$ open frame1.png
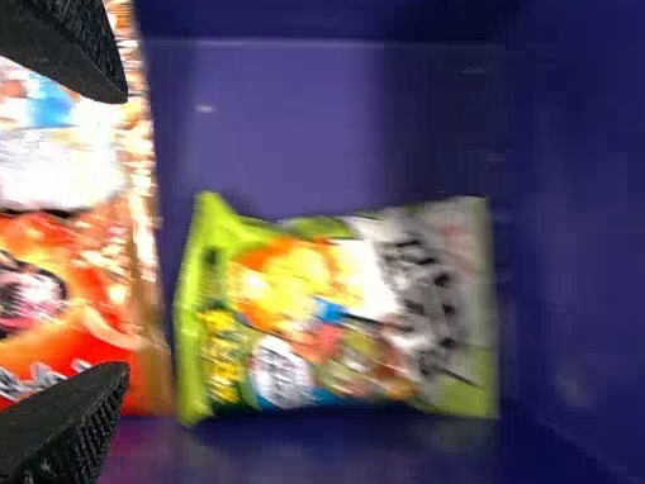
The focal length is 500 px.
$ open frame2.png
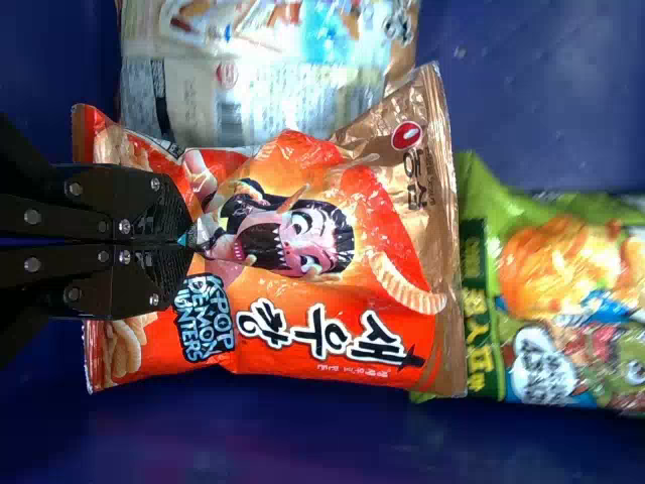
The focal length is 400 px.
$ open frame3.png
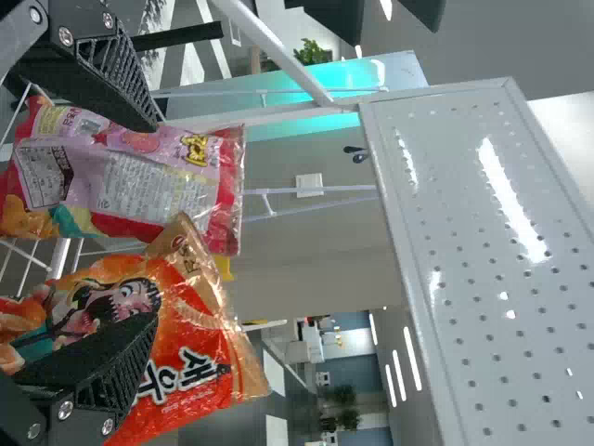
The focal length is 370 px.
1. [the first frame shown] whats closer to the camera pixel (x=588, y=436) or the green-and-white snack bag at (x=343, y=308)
Pixel (x=588, y=436)
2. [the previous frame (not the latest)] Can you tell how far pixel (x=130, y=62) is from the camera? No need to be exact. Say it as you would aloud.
Twenty centimetres
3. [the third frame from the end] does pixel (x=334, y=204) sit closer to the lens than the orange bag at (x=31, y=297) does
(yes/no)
No
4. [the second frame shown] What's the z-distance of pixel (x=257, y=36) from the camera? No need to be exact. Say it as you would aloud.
Nineteen centimetres
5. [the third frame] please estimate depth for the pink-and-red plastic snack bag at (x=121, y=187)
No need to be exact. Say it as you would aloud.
Thirty-two centimetres
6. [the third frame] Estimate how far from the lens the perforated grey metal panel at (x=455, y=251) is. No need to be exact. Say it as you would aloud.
Thirty-three centimetres
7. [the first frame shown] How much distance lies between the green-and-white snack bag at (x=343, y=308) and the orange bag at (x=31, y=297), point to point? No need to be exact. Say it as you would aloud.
Twenty-one centimetres
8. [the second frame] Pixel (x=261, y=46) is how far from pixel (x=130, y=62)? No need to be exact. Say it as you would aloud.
Seven centimetres
